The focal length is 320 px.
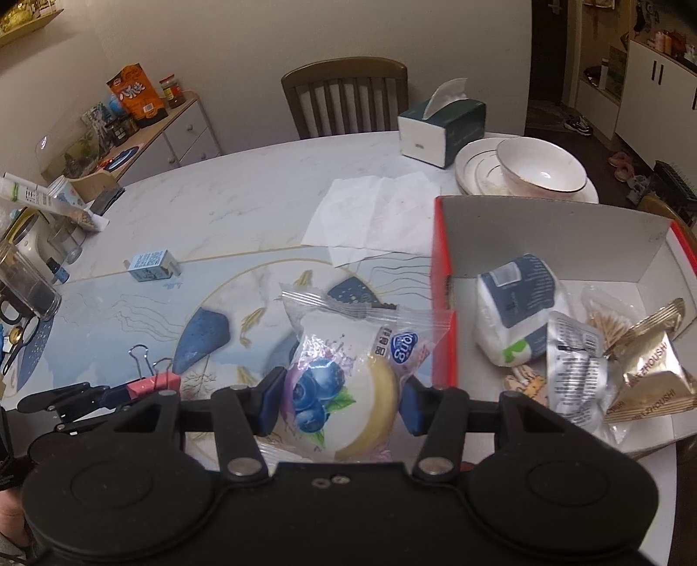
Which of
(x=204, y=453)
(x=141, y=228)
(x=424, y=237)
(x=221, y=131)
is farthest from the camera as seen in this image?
(x=221, y=131)

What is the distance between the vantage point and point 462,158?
0.377 meters

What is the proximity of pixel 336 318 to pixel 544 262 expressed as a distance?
0.249 meters

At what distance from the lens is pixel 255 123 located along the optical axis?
114.2 centimetres

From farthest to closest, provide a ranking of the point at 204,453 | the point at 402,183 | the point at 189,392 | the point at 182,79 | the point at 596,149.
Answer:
1. the point at 596,149
2. the point at 182,79
3. the point at 402,183
4. the point at 189,392
5. the point at 204,453

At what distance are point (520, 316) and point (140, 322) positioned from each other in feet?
1.452

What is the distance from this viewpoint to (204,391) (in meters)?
0.304

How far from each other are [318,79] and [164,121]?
0.562 m

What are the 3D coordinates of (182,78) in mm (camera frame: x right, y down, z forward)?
(-621, -859, 942)

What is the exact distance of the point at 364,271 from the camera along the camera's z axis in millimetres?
360

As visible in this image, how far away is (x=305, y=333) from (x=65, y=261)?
0.728 metres

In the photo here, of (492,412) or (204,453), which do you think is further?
(204,453)

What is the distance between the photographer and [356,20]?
78.9 centimetres

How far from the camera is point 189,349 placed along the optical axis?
1.111ft

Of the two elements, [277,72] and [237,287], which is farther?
[277,72]

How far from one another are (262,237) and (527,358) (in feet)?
1.146

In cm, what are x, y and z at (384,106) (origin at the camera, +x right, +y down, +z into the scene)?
(15.1, -67.9, 100.8)

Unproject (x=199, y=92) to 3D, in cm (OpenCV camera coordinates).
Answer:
(-56.1, -81.0, 100.8)

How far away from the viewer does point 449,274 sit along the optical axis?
20.8cm

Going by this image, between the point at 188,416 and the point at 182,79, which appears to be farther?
the point at 182,79

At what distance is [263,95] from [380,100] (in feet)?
1.451

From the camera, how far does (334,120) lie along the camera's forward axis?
1.113m

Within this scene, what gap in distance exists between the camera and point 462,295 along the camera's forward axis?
1.035 feet
